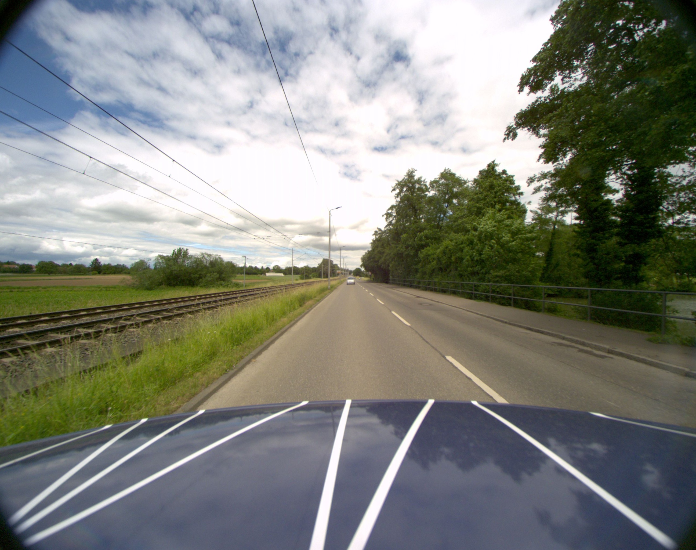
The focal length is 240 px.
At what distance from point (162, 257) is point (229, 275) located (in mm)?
14380

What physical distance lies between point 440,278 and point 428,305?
8.63 metres

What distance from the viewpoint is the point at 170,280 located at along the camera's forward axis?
2276 inches

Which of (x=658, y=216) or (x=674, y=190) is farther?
(x=658, y=216)

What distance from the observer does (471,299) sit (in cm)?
1698

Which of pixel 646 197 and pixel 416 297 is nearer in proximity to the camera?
pixel 646 197

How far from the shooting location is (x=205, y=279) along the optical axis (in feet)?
190

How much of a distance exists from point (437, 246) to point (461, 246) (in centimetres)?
865

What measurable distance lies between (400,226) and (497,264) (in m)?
17.9

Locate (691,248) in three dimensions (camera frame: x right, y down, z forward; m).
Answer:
(16.70, -1.44, 11.94)

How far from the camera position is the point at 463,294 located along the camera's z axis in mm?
18043

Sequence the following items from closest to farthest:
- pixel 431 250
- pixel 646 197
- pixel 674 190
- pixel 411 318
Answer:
pixel 411 318, pixel 674 190, pixel 646 197, pixel 431 250

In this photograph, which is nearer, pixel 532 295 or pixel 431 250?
pixel 532 295

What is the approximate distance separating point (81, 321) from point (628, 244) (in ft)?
79.5

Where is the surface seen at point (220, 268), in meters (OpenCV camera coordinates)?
(-31.82, -2.32, 60.40)

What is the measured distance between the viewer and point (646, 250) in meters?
11.1

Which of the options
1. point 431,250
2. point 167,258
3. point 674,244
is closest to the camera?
point 674,244

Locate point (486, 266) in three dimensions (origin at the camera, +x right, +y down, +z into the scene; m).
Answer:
(8.97, -0.74, 16.02)

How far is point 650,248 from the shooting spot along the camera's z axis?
38.4ft

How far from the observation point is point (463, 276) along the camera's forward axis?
1839 centimetres

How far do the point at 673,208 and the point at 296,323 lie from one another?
18.2 metres

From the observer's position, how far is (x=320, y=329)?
789 centimetres

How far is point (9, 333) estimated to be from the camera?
7165 mm
